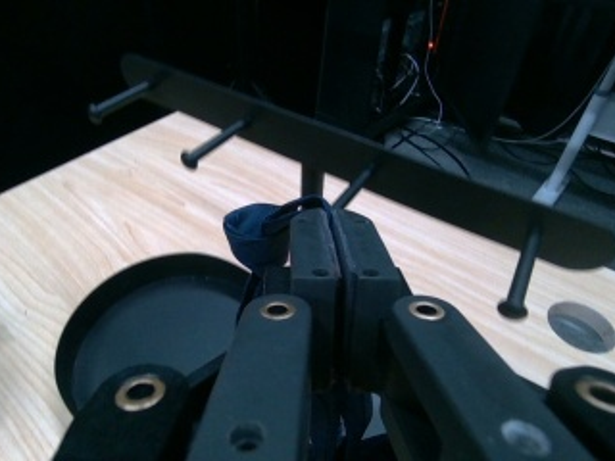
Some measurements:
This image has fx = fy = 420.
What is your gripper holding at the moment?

A dark blue piece of fabric

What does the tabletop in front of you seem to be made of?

It seems to be made of light-coloured wood or a wood-look laminate.

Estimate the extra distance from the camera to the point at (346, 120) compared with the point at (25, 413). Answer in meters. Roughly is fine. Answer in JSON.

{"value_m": 1.41}

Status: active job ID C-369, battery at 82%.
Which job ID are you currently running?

Job C-369

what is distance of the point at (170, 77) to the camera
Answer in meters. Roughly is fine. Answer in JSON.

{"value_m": 0.21}

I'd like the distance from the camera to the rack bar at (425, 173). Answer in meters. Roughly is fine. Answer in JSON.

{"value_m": 0.16}

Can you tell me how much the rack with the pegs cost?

No, I can't tell its price from what I see.

